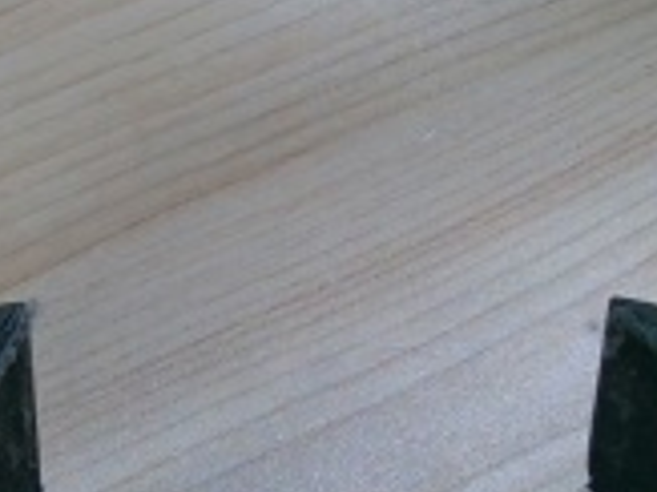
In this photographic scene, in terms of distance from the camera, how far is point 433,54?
0.180m

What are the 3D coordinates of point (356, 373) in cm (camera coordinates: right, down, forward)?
(0.4, 2.1, 14.4)

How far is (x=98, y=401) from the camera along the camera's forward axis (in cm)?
14.0

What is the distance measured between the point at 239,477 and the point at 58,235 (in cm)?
5.7

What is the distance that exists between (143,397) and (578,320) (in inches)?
2.88

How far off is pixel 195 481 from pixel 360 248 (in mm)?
50

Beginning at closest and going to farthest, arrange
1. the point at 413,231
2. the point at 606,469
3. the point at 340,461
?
the point at 606,469
the point at 340,461
the point at 413,231

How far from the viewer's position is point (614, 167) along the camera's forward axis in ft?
0.547

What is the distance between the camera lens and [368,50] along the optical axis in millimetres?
181

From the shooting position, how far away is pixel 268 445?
13.7cm

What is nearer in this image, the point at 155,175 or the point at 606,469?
the point at 606,469

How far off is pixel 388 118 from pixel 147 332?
0.205ft

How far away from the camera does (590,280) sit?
0.506 ft

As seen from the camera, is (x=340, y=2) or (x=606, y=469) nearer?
(x=606, y=469)

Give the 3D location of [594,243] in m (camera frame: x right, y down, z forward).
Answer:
(0.045, 0.000, 0.158)

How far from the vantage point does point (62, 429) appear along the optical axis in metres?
0.137

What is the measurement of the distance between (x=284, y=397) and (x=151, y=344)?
0.080 ft

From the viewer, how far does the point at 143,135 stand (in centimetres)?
16.8

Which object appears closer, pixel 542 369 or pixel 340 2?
pixel 542 369

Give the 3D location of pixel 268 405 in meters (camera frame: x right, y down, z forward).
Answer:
(-0.010, 0.026, 0.140)

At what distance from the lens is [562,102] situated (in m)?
0.174

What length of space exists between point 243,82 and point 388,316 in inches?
2.29

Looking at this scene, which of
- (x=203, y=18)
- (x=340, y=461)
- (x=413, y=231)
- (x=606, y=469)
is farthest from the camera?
(x=203, y=18)
